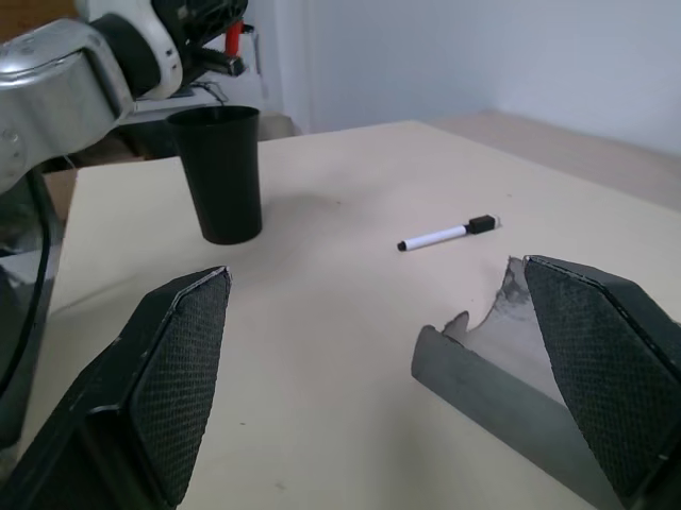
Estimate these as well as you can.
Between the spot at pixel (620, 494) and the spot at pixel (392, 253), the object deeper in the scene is the spot at pixel (392, 253).
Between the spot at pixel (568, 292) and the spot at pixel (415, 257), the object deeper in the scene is the spot at pixel (415, 257).
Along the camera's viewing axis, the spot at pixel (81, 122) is 237 millimetres out.
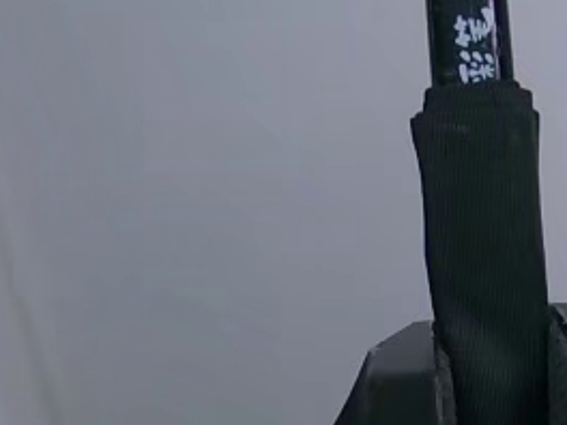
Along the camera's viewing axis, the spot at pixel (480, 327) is 92 millimetres out.
